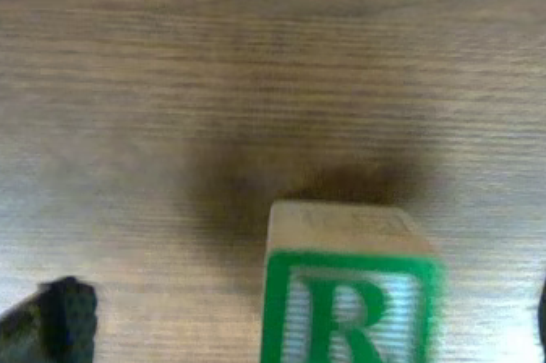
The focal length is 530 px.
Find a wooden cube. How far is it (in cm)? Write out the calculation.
Position in the image: (352, 281)
Endpoints: (265, 302), (435, 313)
Apparent size = √((435 − 265)² + (313 − 302)²) = 170 px
True size ≈ 2.9 cm
Depth = focal length × true size / apparent size = 530 × 2.9 / 170 = 9.0 cm
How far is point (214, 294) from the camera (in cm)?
12.1
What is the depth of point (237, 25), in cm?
11.6
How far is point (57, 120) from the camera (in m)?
0.12
